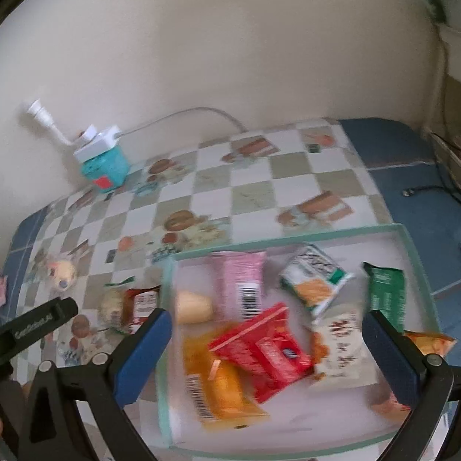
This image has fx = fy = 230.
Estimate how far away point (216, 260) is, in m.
0.253
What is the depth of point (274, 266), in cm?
26.8
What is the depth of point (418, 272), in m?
0.216
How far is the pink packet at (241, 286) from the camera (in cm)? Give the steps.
Actual size ≈ 4.6 cm
Edge pixels: (217, 286), (262, 286)
Size in pixels = 262 - 217 = 45 px
Distance = focal length * actual size / size in pixels = 230 * 4.6 / 45 = 23.5 cm
